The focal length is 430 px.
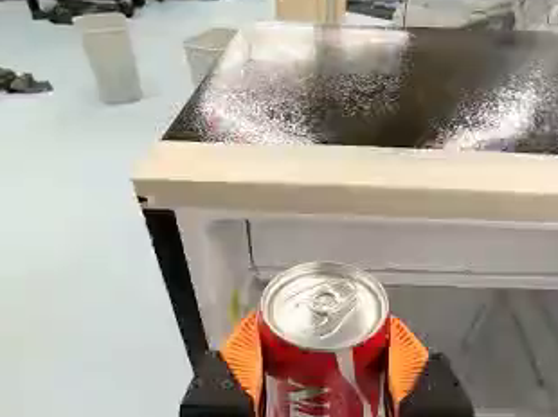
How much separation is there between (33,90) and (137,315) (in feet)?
6.55

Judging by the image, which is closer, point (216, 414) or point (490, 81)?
point (216, 414)

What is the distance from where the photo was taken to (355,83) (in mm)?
400

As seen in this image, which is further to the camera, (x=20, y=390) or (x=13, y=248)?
(x=13, y=248)

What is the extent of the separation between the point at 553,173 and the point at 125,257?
4.517ft

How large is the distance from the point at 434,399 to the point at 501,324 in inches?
25.97

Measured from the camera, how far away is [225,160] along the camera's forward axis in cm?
29.1

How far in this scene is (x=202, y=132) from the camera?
1.079ft

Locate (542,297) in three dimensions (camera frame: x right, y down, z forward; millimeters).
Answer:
(378, 126, 569)

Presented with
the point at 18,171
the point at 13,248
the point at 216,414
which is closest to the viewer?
the point at 216,414

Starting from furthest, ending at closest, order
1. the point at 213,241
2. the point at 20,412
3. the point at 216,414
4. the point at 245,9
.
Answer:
the point at 245,9, the point at 20,412, the point at 213,241, the point at 216,414

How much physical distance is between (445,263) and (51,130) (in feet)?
7.51

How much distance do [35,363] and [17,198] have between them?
2.805 feet

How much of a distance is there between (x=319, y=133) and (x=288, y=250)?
0.395 ft

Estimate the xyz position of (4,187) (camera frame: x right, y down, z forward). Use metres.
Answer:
(-1.061, -0.068, 1.827)

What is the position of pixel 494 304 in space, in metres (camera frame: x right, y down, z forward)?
(0.383, 0.171, 0.716)

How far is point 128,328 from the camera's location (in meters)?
1.19

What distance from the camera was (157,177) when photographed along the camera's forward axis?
0.910 feet

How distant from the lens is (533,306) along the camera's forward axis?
59.4 centimetres

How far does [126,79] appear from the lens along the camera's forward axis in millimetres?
2453

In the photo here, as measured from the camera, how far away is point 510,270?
0.38m

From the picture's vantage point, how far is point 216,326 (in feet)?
1.18

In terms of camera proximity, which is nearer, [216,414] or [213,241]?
[216,414]
